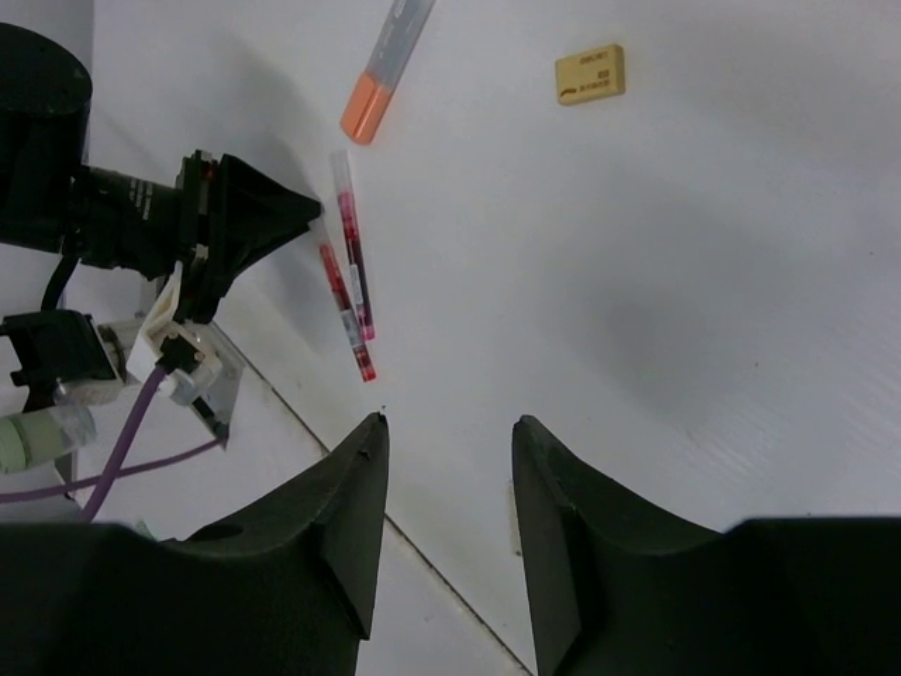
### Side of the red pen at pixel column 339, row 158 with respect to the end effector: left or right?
left

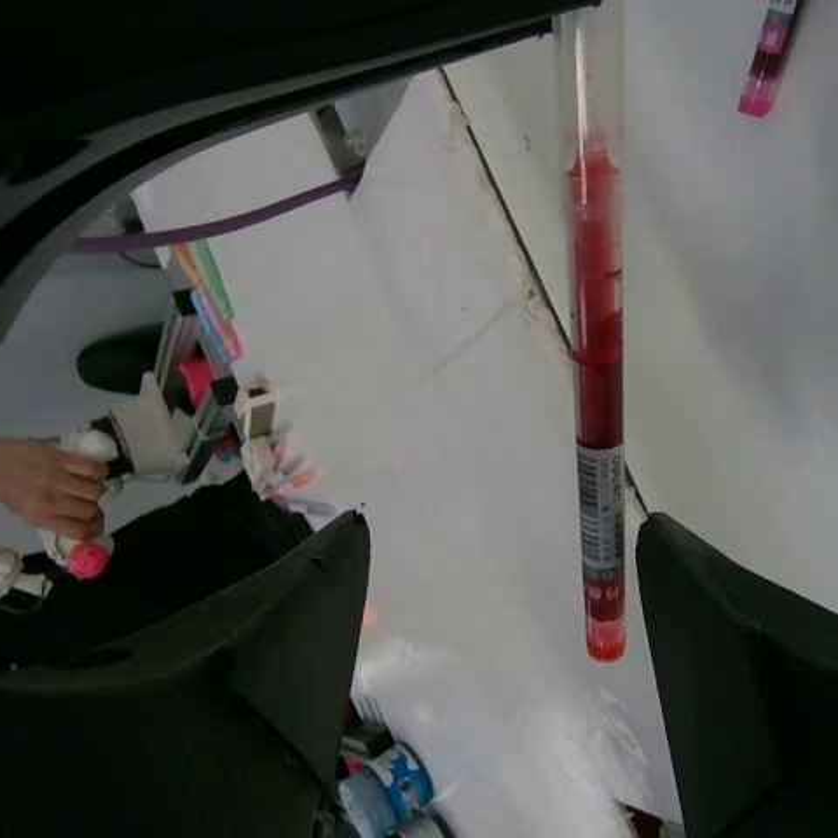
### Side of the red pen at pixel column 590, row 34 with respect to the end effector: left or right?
right

